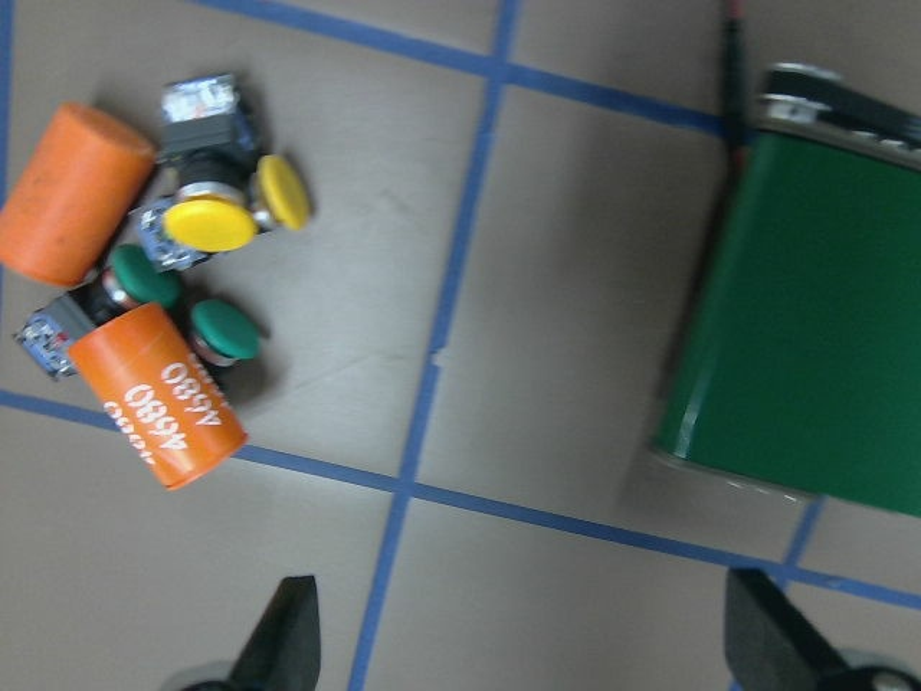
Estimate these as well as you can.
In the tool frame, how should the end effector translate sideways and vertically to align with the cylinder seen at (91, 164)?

Shift 18.6 cm to the left and 12.5 cm up.

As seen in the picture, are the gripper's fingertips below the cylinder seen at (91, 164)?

Yes.

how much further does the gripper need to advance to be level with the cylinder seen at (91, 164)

16.2 cm along the approach axis.

